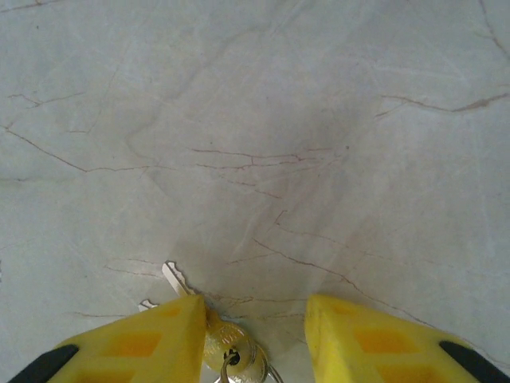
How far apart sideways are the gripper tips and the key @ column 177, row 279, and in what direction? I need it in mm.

25 mm left

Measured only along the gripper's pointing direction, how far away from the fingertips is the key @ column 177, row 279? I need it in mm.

~8 mm

